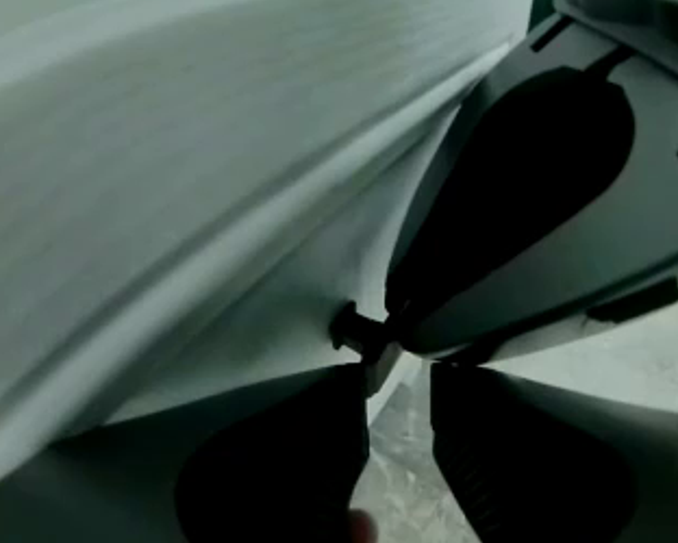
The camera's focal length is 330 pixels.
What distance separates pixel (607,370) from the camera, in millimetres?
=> About 522 mm.
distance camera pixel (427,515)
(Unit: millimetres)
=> About 464 mm.
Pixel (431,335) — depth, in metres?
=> About 0.112 m.
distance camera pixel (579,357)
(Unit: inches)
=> About 21.9 in.
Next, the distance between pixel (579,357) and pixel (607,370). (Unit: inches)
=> About 2.5 in.
